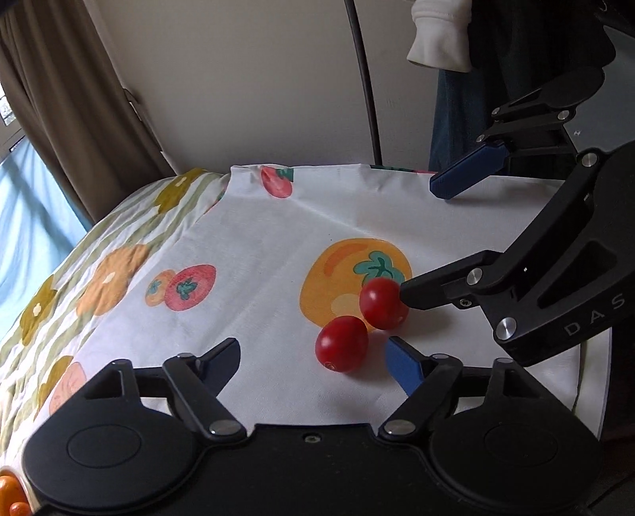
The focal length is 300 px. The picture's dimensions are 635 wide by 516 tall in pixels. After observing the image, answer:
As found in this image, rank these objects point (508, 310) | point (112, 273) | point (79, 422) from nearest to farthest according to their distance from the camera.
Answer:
point (79, 422) < point (508, 310) < point (112, 273)

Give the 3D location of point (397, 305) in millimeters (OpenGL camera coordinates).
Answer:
(48, -17, -164)

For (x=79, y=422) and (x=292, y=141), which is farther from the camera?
(x=292, y=141)

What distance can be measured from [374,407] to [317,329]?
0.067m

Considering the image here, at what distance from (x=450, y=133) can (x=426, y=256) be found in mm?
175

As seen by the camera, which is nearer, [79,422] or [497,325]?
[79,422]

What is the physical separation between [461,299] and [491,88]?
24.5 centimetres

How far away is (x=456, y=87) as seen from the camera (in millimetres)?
231

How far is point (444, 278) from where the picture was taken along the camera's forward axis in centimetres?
11.2

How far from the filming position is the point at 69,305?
0.680m

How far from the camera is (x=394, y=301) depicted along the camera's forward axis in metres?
0.164

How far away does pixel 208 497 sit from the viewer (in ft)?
0.132

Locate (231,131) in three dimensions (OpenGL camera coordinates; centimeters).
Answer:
(-29.0, 51.5, -94.3)

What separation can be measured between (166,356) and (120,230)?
0.882 m

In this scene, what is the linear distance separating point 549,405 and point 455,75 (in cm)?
29.7

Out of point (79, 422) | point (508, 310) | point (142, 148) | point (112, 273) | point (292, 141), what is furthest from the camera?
point (142, 148)

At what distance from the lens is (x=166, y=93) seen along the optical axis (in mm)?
916

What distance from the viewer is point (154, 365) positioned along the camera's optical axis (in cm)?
21.5

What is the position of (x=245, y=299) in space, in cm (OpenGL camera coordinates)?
(-5.5, -1.9, -23.7)

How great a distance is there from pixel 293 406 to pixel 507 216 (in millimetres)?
180

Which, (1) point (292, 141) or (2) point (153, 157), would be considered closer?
(1) point (292, 141)

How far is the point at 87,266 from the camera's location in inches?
31.00

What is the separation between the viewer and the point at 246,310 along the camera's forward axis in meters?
0.229
